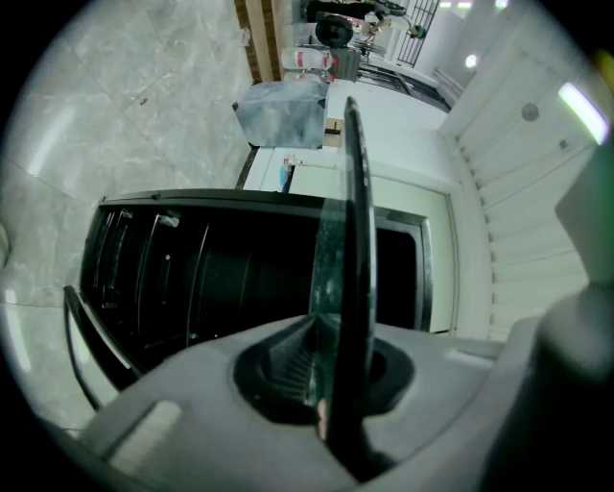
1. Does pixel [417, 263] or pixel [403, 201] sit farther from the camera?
Pixel [403, 201], it's more distant.
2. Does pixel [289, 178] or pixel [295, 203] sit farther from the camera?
Pixel [289, 178], it's more distant.
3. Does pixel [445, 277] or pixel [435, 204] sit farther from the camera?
Pixel [435, 204], it's more distant.
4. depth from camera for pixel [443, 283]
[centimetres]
I'd estimate 135cm.
